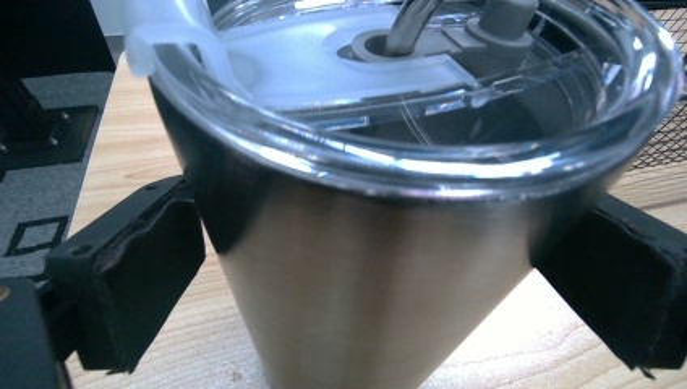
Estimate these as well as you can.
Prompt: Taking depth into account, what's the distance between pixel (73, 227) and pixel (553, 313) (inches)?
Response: 11.5in

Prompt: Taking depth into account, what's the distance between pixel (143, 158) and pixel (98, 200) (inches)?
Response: 1.8in

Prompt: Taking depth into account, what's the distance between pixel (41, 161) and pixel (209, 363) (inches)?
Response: 48.6in

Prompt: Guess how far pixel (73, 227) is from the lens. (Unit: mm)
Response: 219mm

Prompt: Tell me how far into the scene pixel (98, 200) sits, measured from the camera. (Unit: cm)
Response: 23.4cm

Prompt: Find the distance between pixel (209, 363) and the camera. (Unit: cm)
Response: 17.3cm

